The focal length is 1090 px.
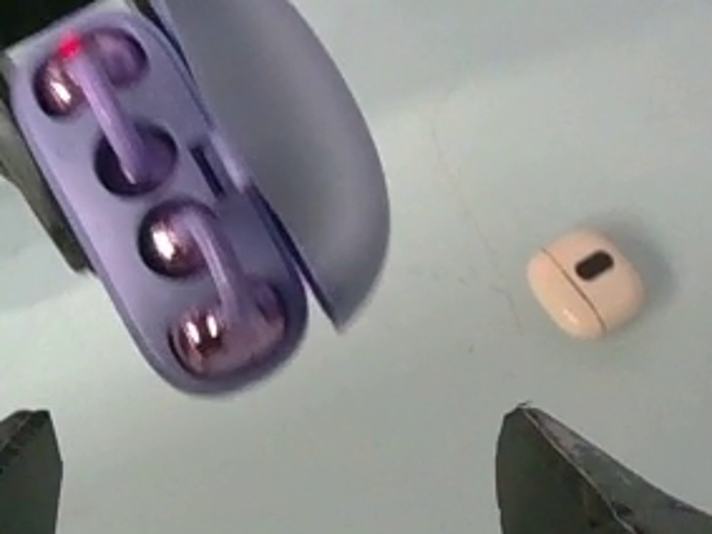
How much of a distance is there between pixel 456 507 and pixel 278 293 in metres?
0.38

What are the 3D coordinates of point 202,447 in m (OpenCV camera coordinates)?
(-0.080, 0.093, 0.551)

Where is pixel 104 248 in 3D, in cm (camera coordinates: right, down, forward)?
(-3.7, -0.3, 15.7)

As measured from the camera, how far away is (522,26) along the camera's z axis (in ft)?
2.09

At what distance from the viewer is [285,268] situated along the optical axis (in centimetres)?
15.2

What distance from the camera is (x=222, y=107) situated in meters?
0.14

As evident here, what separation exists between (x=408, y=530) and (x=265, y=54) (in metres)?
0.40

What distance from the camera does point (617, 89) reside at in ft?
1.98

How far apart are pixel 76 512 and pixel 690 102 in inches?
15.29

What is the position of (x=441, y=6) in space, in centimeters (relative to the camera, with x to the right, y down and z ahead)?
(4.9, -15.5, 65.9)

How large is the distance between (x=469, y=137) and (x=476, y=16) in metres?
0.09

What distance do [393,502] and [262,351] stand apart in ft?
1.24

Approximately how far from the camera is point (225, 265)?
0.15 metres

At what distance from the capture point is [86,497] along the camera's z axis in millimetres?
551

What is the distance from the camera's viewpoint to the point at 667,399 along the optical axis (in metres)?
0.51

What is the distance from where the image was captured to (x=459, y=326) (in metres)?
0.55

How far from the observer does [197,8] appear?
14.5cm

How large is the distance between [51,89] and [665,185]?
45.6cm
